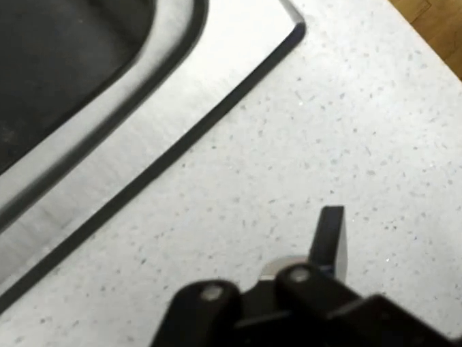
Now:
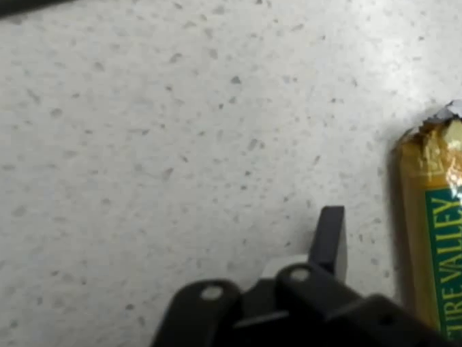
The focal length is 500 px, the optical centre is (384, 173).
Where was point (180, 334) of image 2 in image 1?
on the gripper
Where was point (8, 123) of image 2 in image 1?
out of view
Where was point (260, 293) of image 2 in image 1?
on the gripper
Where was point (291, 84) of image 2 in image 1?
out of view
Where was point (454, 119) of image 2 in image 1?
hidden
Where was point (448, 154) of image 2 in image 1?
out of view
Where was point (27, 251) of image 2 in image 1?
out of view
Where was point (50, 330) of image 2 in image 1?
out of view
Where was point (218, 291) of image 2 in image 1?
on the gripper
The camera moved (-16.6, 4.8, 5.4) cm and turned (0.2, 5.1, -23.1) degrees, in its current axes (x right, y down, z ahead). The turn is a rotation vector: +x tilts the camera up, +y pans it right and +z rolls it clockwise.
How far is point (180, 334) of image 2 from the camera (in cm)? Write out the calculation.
In image 1: it moves with the camera, so can't triangulate
Estimated depth ≈ 9.6 cm
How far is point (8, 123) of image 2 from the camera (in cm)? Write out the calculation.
In image 1: out of view, so can't triangulate
Estimated depth ≈ 14.3 cm
